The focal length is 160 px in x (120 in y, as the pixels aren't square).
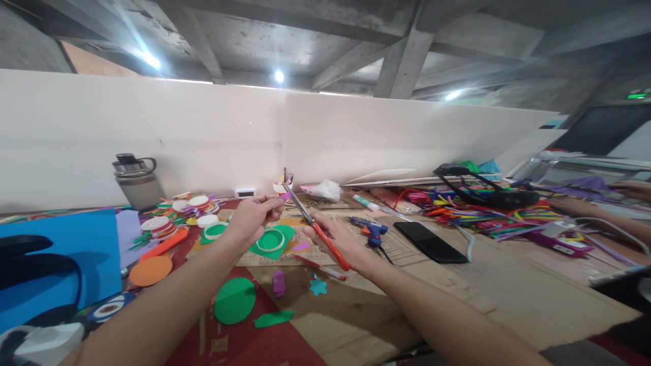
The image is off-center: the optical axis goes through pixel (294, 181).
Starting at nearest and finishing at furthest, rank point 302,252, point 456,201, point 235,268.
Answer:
1. point 235,268
2. point 302,252
3. point 456,201

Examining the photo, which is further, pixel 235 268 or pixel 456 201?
pixel 456 201

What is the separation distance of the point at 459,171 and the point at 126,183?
44.92 inches

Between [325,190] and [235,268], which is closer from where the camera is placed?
[235,268]

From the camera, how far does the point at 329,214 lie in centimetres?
53.8

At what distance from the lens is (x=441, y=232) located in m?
0.47

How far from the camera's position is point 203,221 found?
17.80 inches

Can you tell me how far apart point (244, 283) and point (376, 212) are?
0.49 meters

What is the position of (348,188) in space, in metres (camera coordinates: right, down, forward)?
(0.262, 0.046, 0.775)

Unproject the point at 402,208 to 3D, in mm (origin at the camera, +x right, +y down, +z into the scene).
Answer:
(397, 130, 590)

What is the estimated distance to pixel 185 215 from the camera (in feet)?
1.63

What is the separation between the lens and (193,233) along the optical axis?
43.0 centimetres

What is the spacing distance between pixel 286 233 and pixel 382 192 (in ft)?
1.70

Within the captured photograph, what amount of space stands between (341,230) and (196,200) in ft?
1.47

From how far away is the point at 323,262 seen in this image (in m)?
0.34

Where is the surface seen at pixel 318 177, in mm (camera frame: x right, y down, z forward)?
(105, -22, 683)

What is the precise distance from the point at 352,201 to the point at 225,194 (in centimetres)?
51.2

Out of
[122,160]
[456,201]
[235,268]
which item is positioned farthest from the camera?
[456,201]

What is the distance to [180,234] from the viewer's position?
41.4 cm

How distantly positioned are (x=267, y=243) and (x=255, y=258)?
0.05 m

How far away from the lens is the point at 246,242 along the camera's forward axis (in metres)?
0.24

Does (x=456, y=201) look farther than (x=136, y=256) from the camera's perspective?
Yes

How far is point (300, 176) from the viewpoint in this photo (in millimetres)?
655
